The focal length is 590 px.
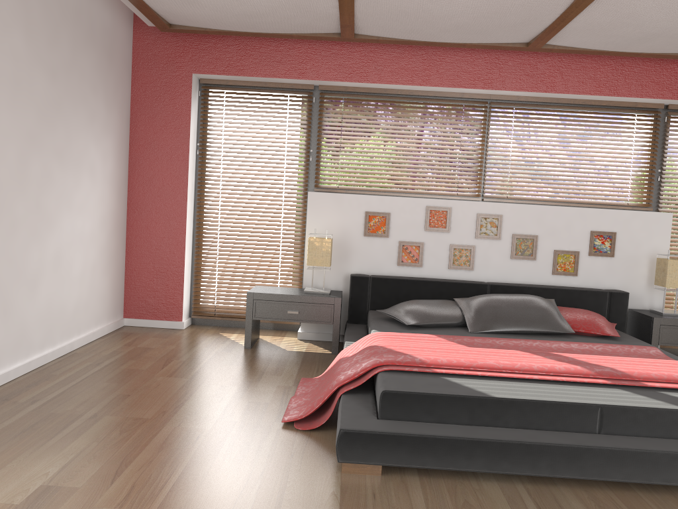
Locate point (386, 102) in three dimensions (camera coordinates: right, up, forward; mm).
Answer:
(396, 1272, 4917)

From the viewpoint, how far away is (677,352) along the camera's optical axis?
198 inches

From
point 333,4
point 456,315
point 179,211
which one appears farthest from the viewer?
point 179,211

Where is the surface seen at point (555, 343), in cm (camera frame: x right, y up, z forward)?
(128, -53, 348)

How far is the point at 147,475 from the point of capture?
2.25 m

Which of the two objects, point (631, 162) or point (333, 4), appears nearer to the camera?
point (333, 4)

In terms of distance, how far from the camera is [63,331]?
3894 mm

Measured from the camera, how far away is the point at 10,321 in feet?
10.7

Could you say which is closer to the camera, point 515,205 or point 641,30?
point 641,30

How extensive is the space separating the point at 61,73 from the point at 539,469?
3.49 metres

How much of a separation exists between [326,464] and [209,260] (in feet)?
9.68

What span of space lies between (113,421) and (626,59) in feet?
14.8

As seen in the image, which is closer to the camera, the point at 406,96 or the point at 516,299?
the point at 516,299

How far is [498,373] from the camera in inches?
110

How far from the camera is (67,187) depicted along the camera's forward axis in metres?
3.83

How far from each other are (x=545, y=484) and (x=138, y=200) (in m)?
3.77

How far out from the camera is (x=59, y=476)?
2199mm

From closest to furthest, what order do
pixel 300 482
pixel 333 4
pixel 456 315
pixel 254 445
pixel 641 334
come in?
pixel 300 482 → pixel 254 445 → pixel 333 4 → pixel 456 315 → pixel 641 334

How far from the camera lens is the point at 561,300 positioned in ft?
14.9

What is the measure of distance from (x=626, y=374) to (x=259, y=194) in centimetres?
319

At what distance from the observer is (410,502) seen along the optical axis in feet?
7.08

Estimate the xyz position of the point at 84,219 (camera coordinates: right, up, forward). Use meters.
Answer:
(-1.78, 0.24, 4.10)

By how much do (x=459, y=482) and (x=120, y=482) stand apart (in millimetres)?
1303
